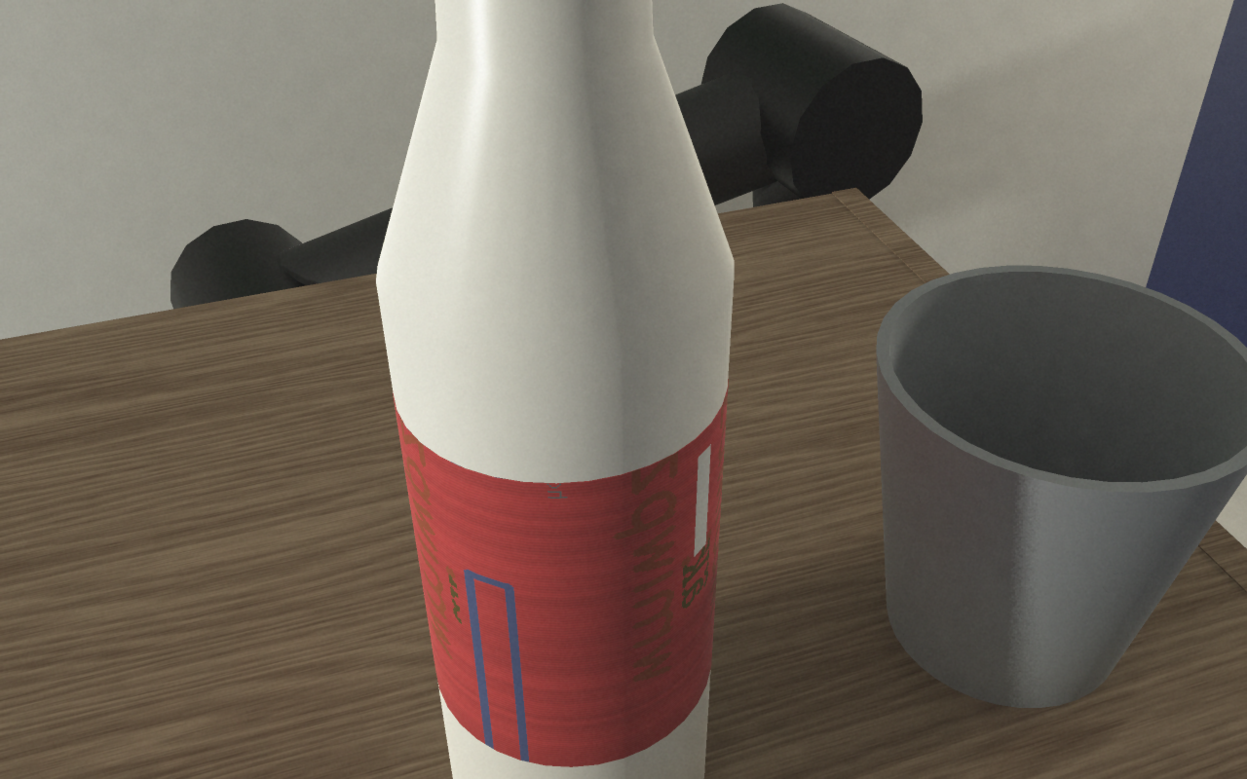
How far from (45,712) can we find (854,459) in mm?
237

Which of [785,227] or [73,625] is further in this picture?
[785,227]

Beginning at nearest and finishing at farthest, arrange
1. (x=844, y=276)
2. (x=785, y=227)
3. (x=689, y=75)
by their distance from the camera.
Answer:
(x=844, y=276) < (x=785, y=227) < (x=689, y=75)

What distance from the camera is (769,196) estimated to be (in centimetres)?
60.3

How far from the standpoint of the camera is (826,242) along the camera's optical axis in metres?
0.477

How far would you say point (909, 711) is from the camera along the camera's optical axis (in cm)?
29.3

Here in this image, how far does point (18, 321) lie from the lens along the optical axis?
2.469 ft

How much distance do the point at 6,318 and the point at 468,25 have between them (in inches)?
27.30

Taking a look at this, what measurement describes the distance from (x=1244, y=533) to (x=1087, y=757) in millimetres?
762

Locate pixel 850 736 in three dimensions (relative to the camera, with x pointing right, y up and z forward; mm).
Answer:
(55, -84, 287)

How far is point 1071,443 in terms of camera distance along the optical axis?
31.6 cm

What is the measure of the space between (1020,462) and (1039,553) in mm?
78

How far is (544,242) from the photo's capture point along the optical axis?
0.557ft

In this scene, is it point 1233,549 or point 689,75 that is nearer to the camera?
point 1233,549

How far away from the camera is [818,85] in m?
0.536

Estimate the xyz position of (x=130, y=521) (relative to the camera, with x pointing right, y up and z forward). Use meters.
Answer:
(-0.146, -0.039, 0.349)

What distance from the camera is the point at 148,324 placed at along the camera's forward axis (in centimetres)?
43.3
